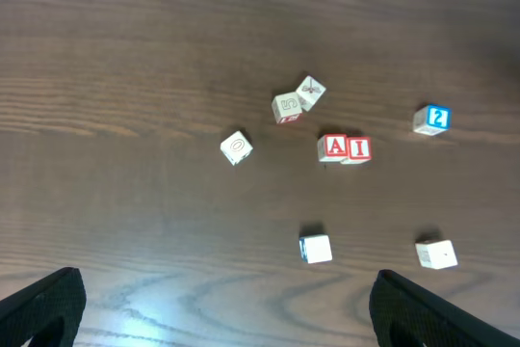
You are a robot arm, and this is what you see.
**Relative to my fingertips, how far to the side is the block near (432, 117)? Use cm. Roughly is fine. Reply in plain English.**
The off-center distance of the block near (432, 117) from the gripper centerline is 28 centimeters right.

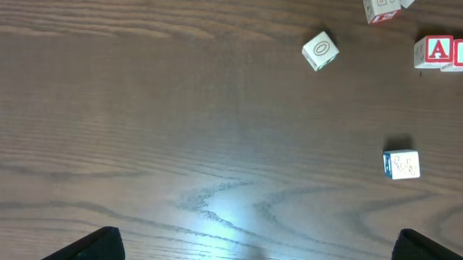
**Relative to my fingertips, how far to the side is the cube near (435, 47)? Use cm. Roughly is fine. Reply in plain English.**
The off-center distance of the cube near (435, 47) from the gripper centerline is 20 centimeters right.

